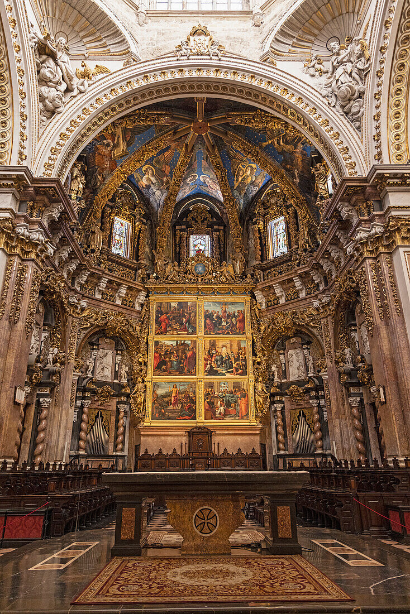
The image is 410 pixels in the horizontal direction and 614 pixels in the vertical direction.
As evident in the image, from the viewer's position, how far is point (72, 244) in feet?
55.4

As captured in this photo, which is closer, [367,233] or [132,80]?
[367,233]

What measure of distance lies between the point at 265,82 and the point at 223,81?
164 cm

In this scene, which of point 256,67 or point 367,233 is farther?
point 256,67

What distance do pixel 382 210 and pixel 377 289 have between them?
2.71m

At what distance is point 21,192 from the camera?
44.1 ft

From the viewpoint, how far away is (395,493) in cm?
840

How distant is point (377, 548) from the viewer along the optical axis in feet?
21.9

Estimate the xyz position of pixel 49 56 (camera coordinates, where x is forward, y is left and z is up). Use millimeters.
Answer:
(14914, 5419, 8759)

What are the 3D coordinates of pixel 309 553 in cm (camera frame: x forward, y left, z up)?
(623, -152, -360)

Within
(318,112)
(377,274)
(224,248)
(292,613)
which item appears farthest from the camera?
(224,248)

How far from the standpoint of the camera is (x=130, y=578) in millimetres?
4855

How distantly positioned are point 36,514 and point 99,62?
15894 millimetres

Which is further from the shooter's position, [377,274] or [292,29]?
[292,29]

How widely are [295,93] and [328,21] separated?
10.1 ft

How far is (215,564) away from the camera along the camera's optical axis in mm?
5480

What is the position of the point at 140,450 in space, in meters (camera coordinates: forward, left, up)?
(19.39, 2.93, -6.51)

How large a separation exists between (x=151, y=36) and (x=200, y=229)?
34.4 ft

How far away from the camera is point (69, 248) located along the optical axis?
1684cm

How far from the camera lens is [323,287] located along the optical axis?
1909 centimetres

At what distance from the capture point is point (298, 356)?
2070cm

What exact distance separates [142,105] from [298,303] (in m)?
11.2

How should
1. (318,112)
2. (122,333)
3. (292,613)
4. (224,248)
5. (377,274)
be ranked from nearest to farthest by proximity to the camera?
(292,613), (377,274), (318,112), (122,333), (224,248)
